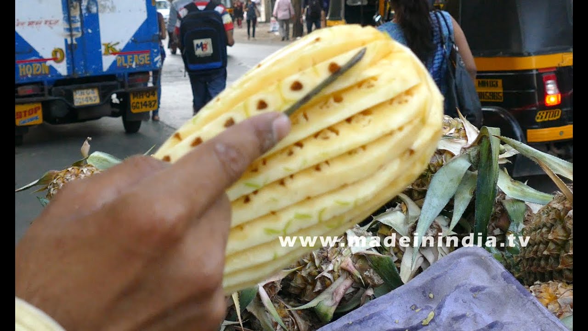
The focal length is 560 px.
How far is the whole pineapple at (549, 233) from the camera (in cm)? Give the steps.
Opposite edges: (557, 192), (557, 280)
Physical size ≈ 25.1 cm
Apparent size = 280 - 192 = 88 px
Distance from the camera = focal length * physical size / apparent size = 560 * 25.1 / 88 = 159.7 cm
